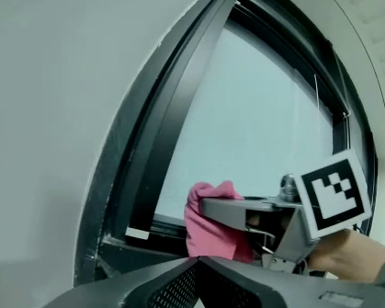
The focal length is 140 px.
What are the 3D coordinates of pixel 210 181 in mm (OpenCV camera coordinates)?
(41, 64, 318)

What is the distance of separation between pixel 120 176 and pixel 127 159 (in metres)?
0.026

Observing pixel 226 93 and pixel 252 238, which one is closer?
pixel 252 238

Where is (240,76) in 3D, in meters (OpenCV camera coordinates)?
(0.143, -0.240, 0.401)

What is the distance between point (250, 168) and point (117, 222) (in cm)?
33.7

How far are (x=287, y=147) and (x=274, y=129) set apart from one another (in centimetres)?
8.5

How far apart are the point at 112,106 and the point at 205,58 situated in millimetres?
197

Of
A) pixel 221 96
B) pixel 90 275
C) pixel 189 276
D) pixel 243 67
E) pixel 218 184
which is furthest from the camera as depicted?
pixel 243 67

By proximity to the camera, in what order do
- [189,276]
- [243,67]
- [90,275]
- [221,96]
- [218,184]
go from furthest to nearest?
[243,67], [221,96], [218,184], [90,275], [189,276]

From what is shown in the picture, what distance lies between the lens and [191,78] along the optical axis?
23.9 cm

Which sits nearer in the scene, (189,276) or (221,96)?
(189,276)

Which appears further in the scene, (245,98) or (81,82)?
(245,98)

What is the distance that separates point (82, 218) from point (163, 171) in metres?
0.132

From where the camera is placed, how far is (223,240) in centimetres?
16.7

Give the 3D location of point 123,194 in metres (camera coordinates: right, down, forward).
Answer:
(-0.101, 0.056, 0.183)

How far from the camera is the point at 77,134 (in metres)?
0.146

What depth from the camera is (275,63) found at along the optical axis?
0.478 metres

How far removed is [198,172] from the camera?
313 millimetres

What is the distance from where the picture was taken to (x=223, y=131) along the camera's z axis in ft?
1.149

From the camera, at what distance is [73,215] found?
138 millimetres

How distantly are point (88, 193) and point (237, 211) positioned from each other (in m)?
0.194

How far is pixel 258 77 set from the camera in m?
0.429

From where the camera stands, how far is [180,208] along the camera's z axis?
28.6 centimetres
